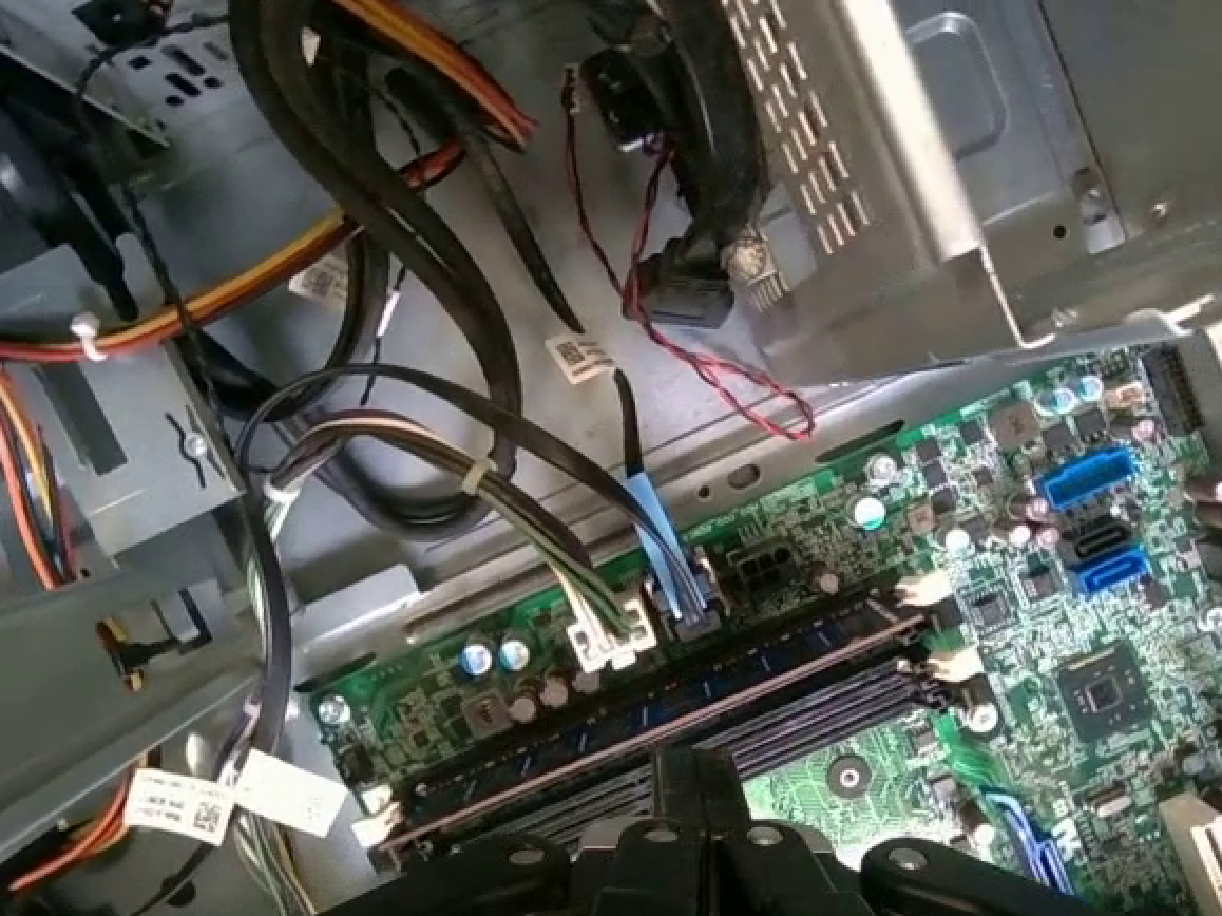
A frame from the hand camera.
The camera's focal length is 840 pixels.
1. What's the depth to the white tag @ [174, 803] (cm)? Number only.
19.2
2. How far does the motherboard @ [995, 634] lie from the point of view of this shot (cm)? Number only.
22.0
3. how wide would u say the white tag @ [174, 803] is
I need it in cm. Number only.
1.3
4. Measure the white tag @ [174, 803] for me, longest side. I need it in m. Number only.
0.024
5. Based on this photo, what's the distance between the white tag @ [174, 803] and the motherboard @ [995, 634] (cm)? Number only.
20.8
